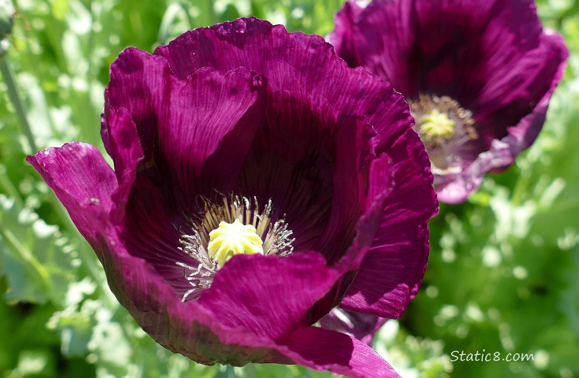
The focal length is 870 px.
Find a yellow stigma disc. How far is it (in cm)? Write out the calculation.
Location: (233, 241)
Endpoints: (207, 245), (261, 238)
Size in the image = √((261 − 207)² + (245 − 238)²) = 54 px
True size ≈ 1.5 cm
Distance from the camera = focal length × true size / size in the image = 870 × 1.5 / 54 = 24.2 cm
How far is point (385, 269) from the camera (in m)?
0.212
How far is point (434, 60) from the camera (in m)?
0.318
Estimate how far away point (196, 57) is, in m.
0.222
